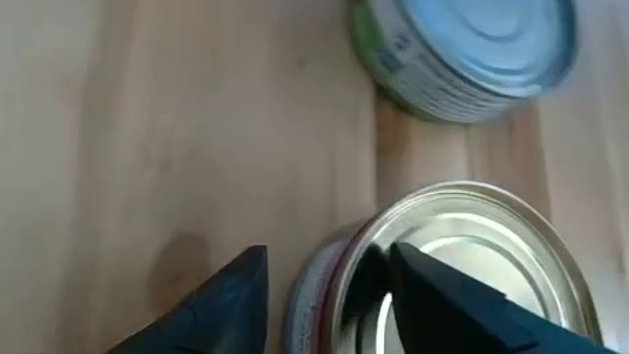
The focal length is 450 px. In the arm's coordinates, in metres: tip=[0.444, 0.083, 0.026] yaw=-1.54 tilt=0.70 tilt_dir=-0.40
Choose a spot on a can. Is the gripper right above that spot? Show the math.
Can: at (464, 7)
Going straight down, the gripper lands at: (337, 261)
Gap right in the picture ≈ 0.050 m
Gap up in the picture ≈ 0.089 m
Picture right, in the arm's axes = (cos(yaw), sin(yaw)) = (cos(-1.54), sin(-1.54)) = (0.031, -1.000)
Picture up, in the arm's axes = (-sin(yaw), cos(yaw)) = (1.000, 0.031)
Move = gap right × picture right + gap up × picture up = 0.050 × (0.031, -1.000) + 0.089 × (1.000, 0.031) = (0.091, -0.047) m
New position = tip + move = (0.444, 0.083) + (0.091, -0.047) = (0.535, 0.036) m
Length of the move = √(0.091² + (-0.047)²) = 0.102 m
Lined up (within 0.02 m)? 0.102 ≥ 0.02, so no
